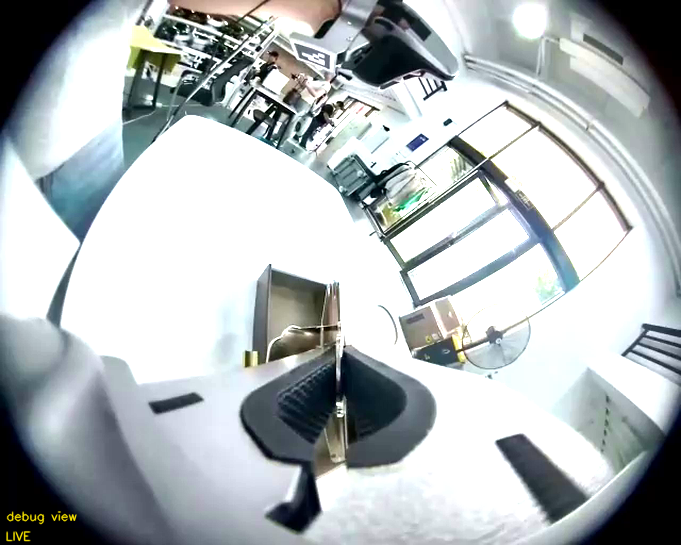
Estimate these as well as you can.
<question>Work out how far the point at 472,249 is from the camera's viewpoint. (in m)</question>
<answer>2.28</answer>
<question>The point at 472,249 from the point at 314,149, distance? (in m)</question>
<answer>4.53</answer>
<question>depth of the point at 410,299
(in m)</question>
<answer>2.83</answer>
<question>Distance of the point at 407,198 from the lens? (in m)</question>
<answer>2.69</answer>
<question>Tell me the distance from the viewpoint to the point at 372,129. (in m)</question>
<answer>3.18</answer>
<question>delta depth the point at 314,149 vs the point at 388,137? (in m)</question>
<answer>0.59</answer>
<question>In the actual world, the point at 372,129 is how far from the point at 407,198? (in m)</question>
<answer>2.22</answer>
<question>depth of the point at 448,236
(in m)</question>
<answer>2.59</answer>
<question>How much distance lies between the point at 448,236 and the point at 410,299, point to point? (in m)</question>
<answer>1.37</answer>
